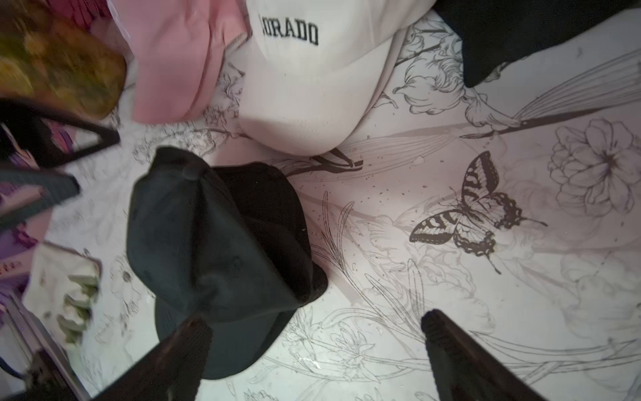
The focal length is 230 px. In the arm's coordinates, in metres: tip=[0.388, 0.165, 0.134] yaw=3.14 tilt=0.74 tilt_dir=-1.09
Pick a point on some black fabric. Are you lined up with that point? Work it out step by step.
Black fabric: at (504, 29)
Spot straight below the gripper: (369, 278)
Error right in the picture ~ 0.107 m
Error up in the picture ~ 0.167 m
Picture right, in the arm's axes = (cos(yaw), sin(yaw)) = (cos(3.14), sin(3.14)) = (-1.000, 0.002)
Picture up, in the arm's axes = (-sin(yaw), cos(yaw)) = (-0.002, -1.000)
Move = error right * picture right + error up * picture up = 0.107 * (-1.000, 0.002) + 0.167 * (-0.002, -1.000) = (-0.107, -0.167) m
Target = tip + move = (0.388, 0.165) + (-0.107, -0.167) = (0.281, -0.002) m
Length of the move = sqrt((-0.107)**2 + (-0.167)**2) = 0.198 m
Lined up (within 0.02 m)? 0.198 >= 0.02, so no
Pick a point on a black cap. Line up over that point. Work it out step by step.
Black cap: at (219, 251)
Spot straight below the gripper: (369, 278)
Error right in the picture ~ -0.079 m
Error up in the picture ~ 0.026 m
Picture right, in the arm's axes = (cos(yaw), sin(yaw)) = (cos(3.14), sin(3.14)) = (-1.000, 0.002)
Picture up, in the arm's axes = (-sin(yaw), cos(yaw)) = (-0.002, -1.000)
Move = error right * picture right + error up * picture up = -0.079 * (-1.000, 0.002) + 0.026 * (-0.002, -1.000) = (0.079, -0.026) m
Target = tip + move = (0.388, 0.165) + (0.079, -0.026) = (0.467, 0.139) m
Length of the move = sqrt(0.079**2 + (-0.026)**2) = 0.083 m
Lined up before the move (within 0.02 m)? 0.083 >= 0.02, so no
